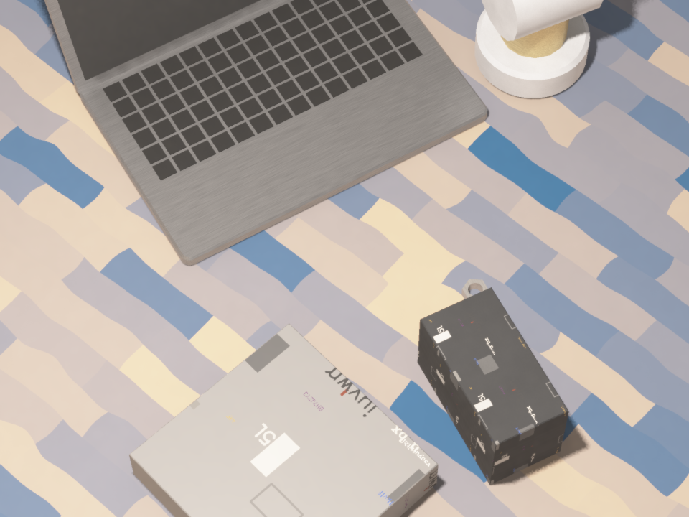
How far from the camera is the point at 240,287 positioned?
1.61 metres

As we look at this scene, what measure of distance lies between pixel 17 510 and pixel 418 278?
38.0 cm

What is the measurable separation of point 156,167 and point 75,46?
0.13 m

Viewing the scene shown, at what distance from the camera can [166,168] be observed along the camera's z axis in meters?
1.66

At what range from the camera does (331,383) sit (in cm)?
152.2

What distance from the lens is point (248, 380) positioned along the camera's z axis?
1524mm

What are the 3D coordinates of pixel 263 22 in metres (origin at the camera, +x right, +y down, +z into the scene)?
(-0.073, -0.212, 1.736)

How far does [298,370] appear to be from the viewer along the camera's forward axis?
1529 millimetres

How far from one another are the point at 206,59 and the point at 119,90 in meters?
0.08

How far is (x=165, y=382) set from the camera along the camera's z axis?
1567 millimetres

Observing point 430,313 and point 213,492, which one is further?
point 430,313

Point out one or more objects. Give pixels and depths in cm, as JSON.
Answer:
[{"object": "laptop", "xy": [257, 103], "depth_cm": 169.1}]

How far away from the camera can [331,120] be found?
5.520ft

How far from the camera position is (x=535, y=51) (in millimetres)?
1679

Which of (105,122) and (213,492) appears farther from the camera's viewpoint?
(105,122)

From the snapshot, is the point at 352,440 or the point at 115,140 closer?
the point at 352,440

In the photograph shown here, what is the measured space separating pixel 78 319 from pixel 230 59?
28.3cm

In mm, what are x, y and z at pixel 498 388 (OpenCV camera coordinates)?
(118, 100, 1479)
